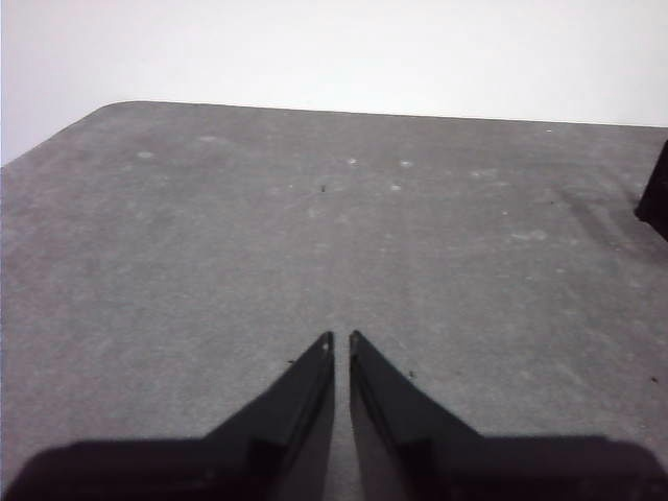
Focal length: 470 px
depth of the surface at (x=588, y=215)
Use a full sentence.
From the lens, the surface at (x=588, y=215) is about 467 mm away.
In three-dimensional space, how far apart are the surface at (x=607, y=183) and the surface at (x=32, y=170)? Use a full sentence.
A straight line from the surface at (x=607, y=183) to the surface at (x=32, y=170) would be 626 mm long.
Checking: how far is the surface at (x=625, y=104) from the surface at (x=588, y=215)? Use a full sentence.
As the crow flies, the surface at (x=625, y=104) to the surface at (x=588, y=215) is 351 mm.
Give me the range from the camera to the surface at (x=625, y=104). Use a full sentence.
The estimated depth of the surface at (x=625, y=104) from the camera is 707 mm.
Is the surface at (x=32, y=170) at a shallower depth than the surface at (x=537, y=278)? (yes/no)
no
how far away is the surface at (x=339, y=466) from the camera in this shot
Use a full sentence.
The camera is separated from the surface at (x=339, y=466) by 234 mm.
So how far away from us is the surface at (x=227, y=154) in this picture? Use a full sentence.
The z-distance from the camera to the surface at (x=227, y=154) is 564 mm.
